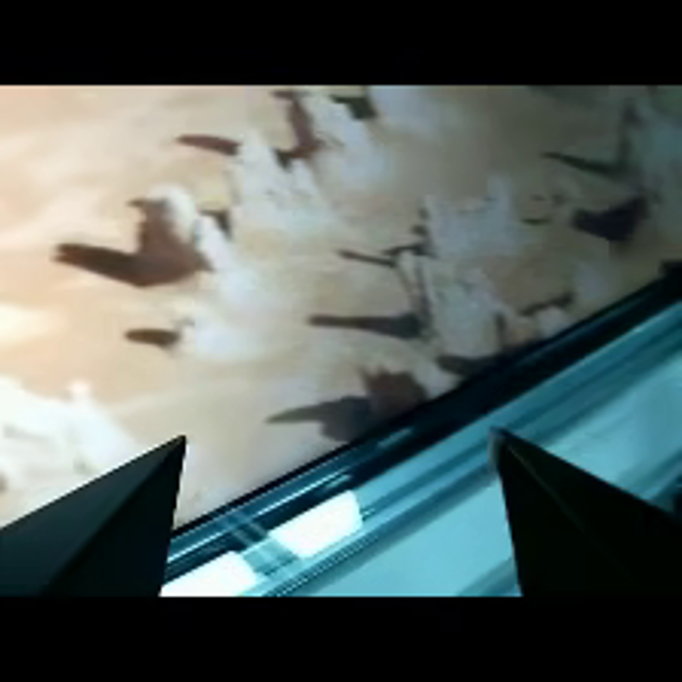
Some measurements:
Say which is more distant from the camera: pixel [604, 330] or pixel [223, 488].
pixel [604, 330]
